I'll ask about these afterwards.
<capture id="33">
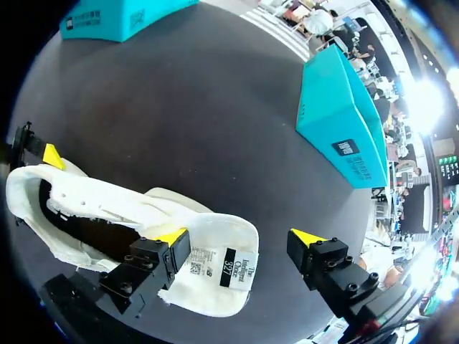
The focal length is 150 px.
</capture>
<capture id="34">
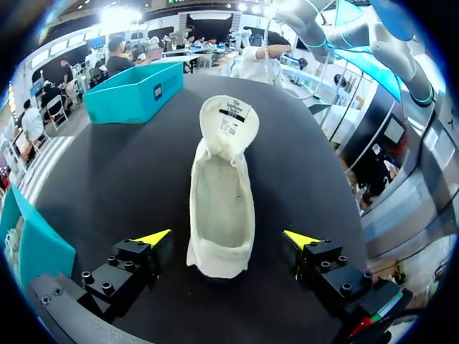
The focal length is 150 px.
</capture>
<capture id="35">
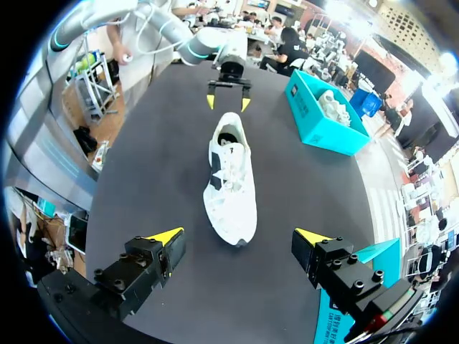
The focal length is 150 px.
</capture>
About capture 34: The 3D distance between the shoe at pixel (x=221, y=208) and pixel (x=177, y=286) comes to 143 millimetres.
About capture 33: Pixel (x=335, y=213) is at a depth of 348 millimetres.
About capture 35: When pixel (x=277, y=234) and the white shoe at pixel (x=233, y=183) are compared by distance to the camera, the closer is the white shoe at pixel (x=233, y=183).
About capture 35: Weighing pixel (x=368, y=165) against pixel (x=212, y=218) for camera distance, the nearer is pixel (x=212, y=218).
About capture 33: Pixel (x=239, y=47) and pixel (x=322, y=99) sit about 213 millimetres from each other.
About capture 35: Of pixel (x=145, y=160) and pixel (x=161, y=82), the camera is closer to pixel (x=145, y=160).
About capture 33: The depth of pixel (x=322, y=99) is 239 millimetres.
